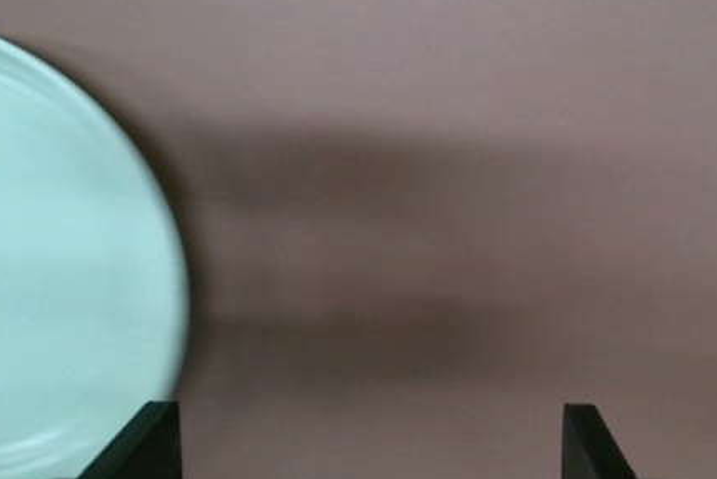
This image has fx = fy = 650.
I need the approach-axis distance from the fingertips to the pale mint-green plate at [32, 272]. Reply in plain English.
Still 8.7cm.
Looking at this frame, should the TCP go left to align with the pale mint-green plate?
Yep
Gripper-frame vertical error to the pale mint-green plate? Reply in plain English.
Move 1.6cm up.
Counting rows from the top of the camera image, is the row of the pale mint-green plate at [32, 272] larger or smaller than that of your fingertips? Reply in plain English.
The row number is smaller for the pale mint-green plate at [32, 272].
